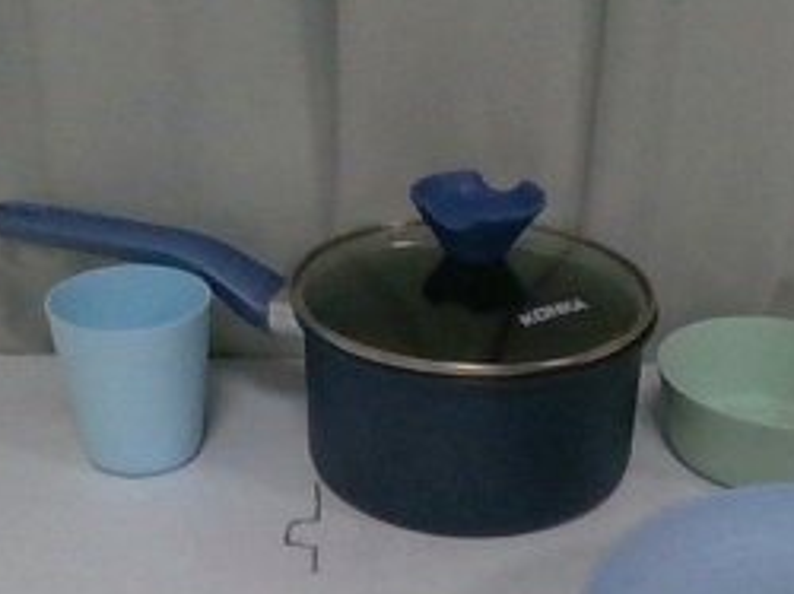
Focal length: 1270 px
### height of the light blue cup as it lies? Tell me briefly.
Its top is 3.3in up.

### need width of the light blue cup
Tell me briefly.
Around 2.5in, I'd say.

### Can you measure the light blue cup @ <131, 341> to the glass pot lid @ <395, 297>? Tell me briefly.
Around 4.7in, point to point.

